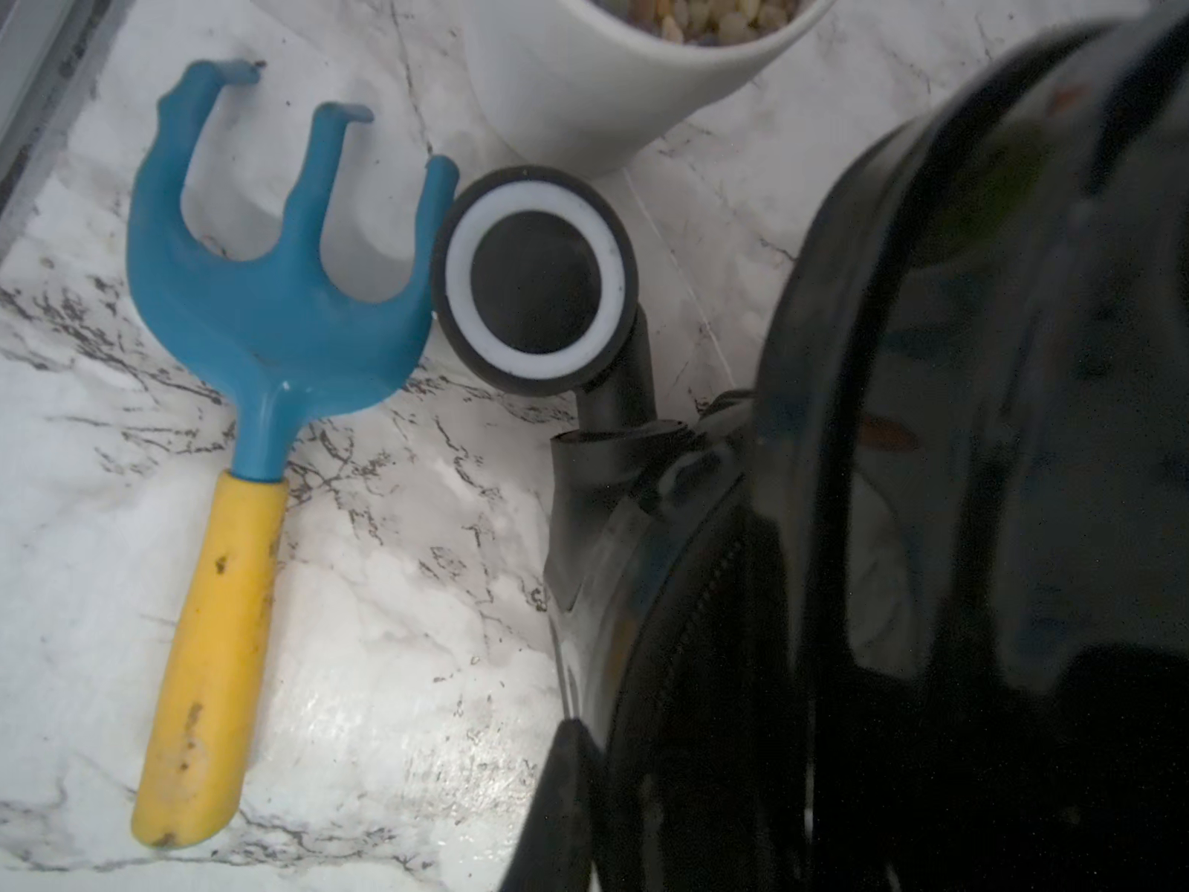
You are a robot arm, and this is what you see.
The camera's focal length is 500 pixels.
Q: In this picture, how far from the camera is the white pot? Round it. Tell me briefly.
A: Around 10 cm.
Q: Looking at this picture, how long is the yellow handle? Round it. Tell me briefly.
A: Looks like 10 cm.
Q: What's the length of the vector from the white pot at [612, 76] to the yellow handle at [212, 662]? Round it. Tell me briefly.
A: About 17 cm.
